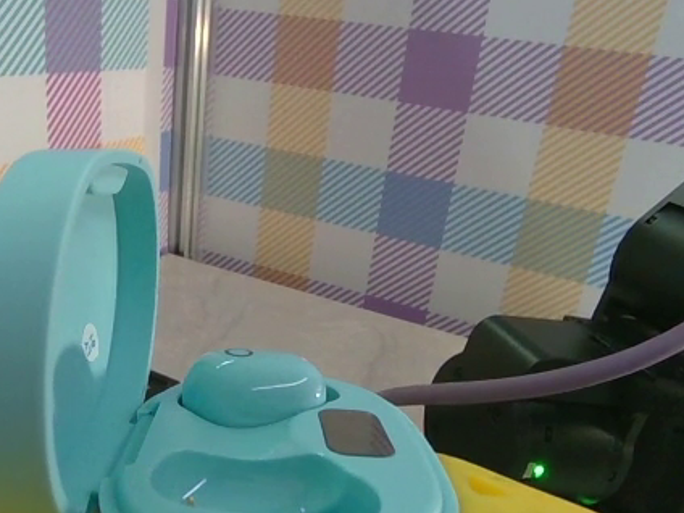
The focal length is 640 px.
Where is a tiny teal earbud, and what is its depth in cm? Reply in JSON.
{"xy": [236, 387], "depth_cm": 8.5}
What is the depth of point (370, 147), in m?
0.827
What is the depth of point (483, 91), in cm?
74.8
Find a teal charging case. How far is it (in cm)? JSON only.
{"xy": [275, 507], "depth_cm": 6.8}
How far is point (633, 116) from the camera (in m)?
0.688
